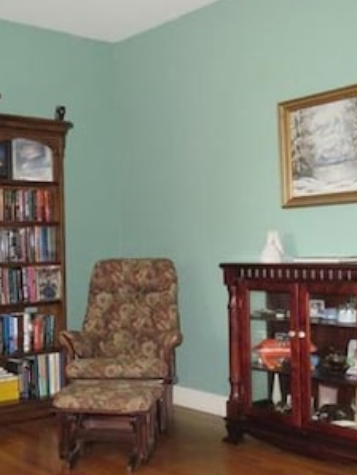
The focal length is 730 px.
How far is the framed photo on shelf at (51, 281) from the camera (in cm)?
498.4
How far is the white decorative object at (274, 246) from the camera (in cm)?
415.2
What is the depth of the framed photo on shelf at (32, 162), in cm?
494.1
